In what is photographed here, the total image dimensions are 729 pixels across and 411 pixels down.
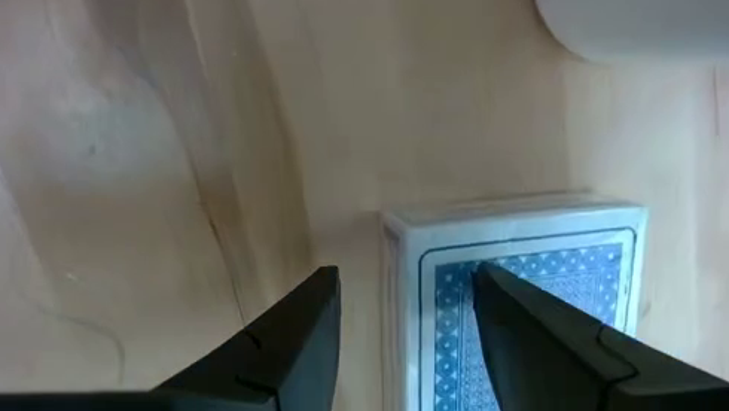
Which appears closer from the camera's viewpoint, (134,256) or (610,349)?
(610,349)

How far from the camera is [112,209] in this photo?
0.370 ft

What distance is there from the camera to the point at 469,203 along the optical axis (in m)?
0.136

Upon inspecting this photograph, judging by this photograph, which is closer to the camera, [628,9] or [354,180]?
[628,9]

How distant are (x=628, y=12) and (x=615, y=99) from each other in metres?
0.055

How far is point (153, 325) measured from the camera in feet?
0.398

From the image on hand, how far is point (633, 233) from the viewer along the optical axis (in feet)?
0.422

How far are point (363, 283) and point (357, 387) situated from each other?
0.032 metres

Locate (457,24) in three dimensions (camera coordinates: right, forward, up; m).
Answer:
(0.024, 0.125, 0.046)

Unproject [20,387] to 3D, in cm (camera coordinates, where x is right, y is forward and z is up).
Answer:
(-8.3, 11.6, -4.4)

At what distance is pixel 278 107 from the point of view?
118mm

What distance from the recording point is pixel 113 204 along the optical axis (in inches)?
4.44

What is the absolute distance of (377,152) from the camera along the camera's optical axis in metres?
0.127

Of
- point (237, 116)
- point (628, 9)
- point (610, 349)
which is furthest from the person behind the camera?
point (237, 116)

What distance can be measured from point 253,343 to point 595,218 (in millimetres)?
94

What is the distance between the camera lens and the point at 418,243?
0.367 feet

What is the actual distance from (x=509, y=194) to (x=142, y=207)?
97 millimetres
